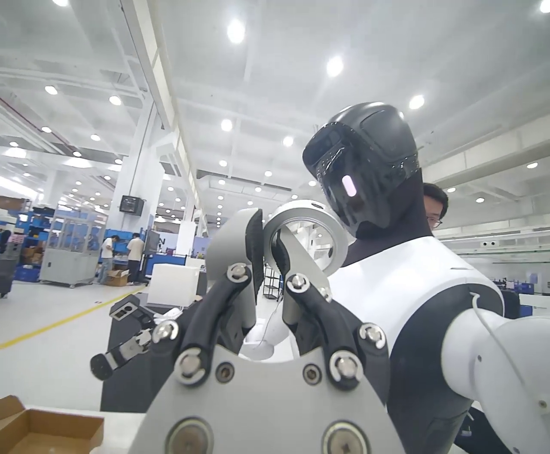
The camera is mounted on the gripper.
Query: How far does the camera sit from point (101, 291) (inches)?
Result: 184.8 in.
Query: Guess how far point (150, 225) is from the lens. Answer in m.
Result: 5.994 m.
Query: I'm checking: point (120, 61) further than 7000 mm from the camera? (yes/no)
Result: No.
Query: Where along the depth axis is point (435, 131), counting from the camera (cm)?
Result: 459.0 cm.
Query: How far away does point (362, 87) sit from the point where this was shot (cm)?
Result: 396.0 cm.
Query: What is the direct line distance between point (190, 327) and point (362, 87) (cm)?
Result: 520.7 cm.
